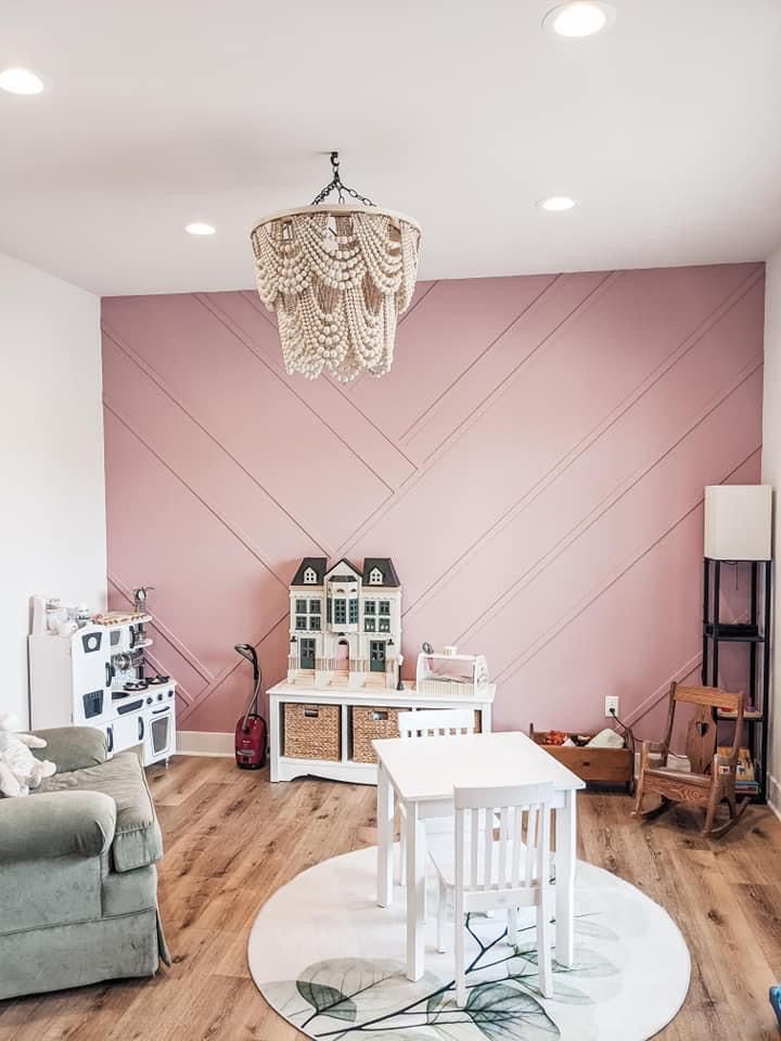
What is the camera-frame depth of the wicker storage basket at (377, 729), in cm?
464.8
